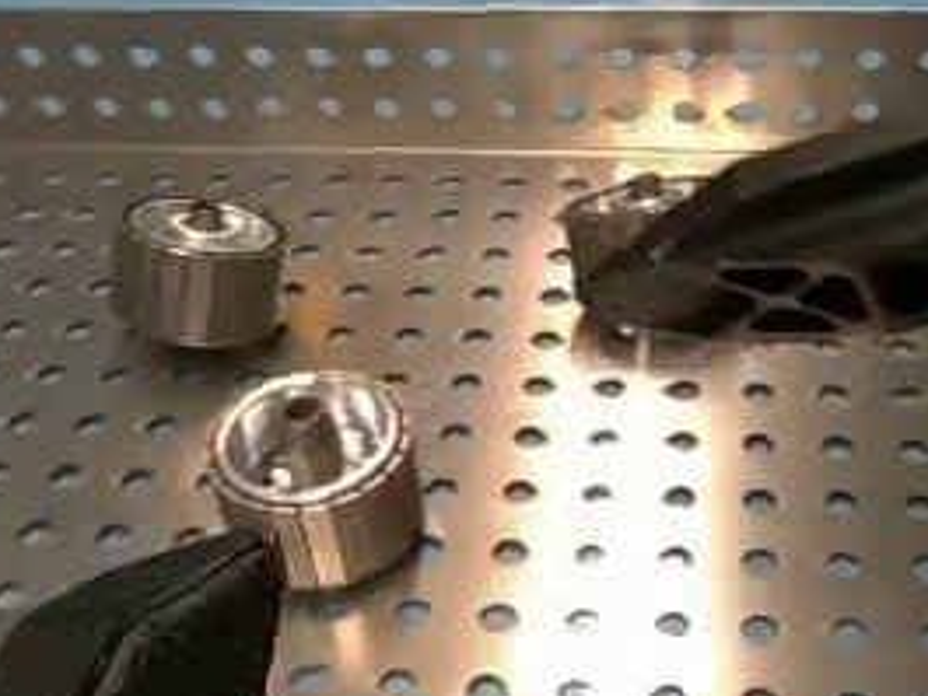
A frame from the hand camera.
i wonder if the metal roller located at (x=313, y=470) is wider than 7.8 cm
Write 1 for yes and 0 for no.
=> 0
